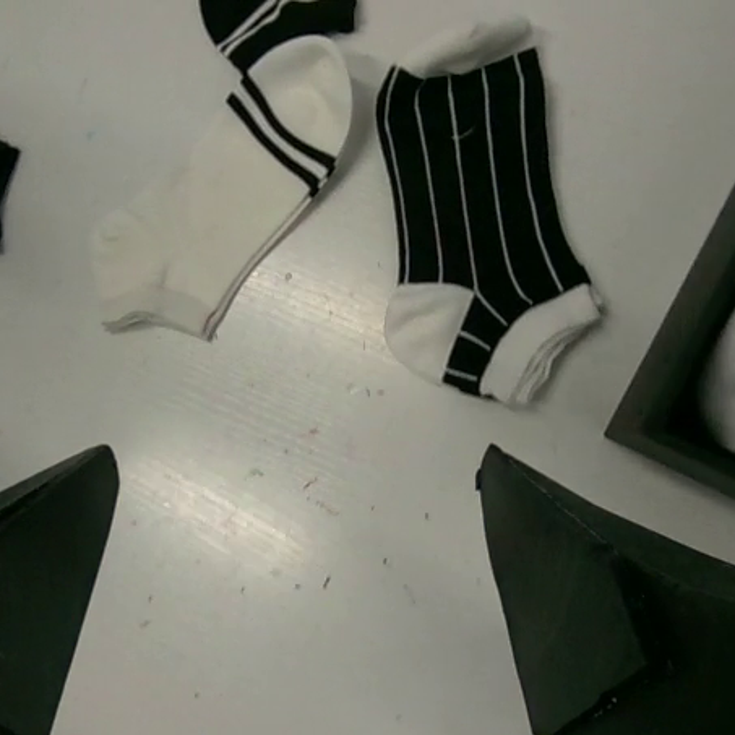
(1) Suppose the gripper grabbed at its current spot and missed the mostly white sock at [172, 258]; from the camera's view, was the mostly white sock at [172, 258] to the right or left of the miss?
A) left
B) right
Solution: A
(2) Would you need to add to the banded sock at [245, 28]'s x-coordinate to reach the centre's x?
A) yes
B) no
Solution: A
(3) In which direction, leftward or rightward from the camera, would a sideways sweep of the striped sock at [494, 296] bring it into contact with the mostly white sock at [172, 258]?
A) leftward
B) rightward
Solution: A
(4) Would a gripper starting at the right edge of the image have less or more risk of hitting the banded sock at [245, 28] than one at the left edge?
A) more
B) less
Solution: B
